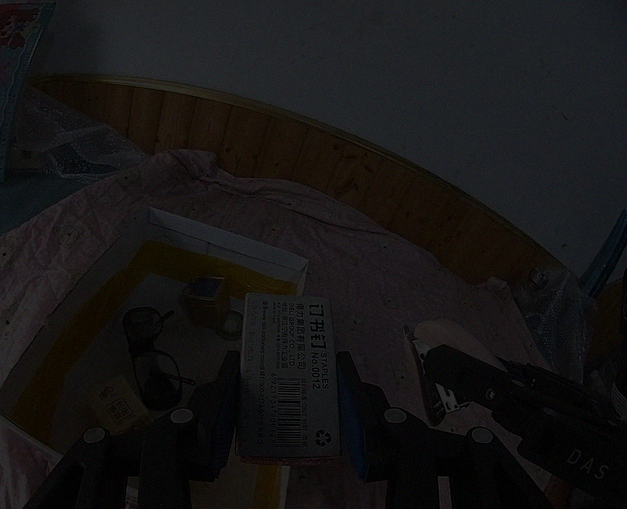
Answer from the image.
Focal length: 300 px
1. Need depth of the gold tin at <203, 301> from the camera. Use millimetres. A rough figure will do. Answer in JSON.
{"result_mm": 344}
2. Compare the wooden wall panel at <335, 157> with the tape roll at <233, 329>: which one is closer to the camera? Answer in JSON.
{"result": "tape roll"}
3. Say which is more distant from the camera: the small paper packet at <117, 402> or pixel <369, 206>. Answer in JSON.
{"result": "pixel <369, 206>"}
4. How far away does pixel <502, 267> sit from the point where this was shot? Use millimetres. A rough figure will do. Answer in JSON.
{"result_mm": 809}
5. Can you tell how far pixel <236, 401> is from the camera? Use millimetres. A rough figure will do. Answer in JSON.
{"result_mm": 93}
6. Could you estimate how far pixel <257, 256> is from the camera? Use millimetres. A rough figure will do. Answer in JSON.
{"result_mm": 373}
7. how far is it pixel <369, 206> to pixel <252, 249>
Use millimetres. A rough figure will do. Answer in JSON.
{"result_mm": 445}
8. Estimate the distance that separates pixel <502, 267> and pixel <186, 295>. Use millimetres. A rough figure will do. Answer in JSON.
{"result_mm": 892}
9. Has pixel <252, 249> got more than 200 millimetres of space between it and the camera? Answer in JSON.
{"result": true}
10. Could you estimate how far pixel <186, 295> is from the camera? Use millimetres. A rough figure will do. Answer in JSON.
{"result_mm": 345}
